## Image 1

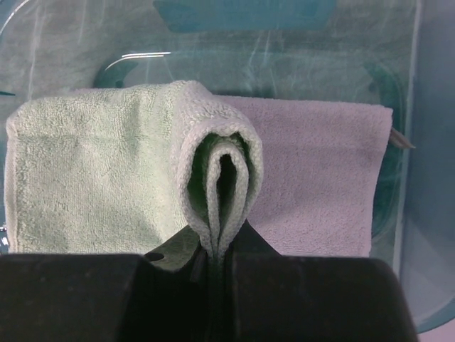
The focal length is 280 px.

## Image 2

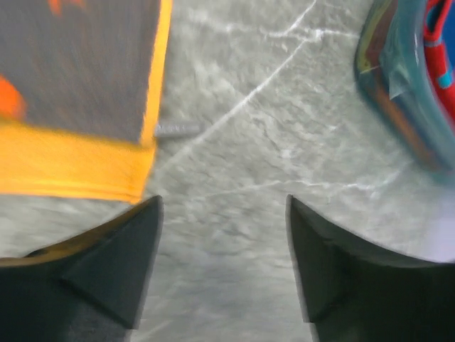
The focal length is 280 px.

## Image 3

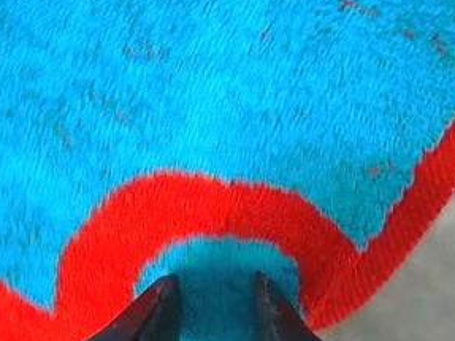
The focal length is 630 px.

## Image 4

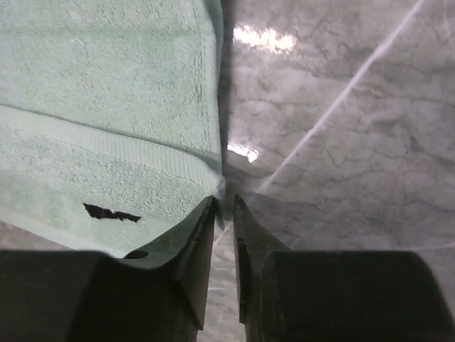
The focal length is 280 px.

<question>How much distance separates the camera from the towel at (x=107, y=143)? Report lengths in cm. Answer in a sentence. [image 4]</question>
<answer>I'd estimate 16.8 cm.</answer>
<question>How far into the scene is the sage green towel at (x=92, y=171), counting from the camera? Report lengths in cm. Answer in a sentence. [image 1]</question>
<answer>The camera is 18.4 cm from the sage green towel at (x=92, y=171).</answer>
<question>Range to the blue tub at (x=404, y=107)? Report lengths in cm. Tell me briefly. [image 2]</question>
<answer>34.3 cm or so.</answer>
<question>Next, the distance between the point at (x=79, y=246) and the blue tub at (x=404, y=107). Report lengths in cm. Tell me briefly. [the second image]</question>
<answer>Looks like 38.1 cm.</answer>
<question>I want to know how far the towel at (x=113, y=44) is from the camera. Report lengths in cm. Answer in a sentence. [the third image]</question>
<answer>The towel at (x=113, y=44) sits about 13.3 cm away.</answer>
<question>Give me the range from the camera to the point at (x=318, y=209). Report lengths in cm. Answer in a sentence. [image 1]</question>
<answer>The point at (x=318, y=209) sits about 23.1 cm away.</answer>
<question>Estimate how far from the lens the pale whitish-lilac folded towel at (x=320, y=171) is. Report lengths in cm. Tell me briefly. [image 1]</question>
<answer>22.5 cm or so.</answer>
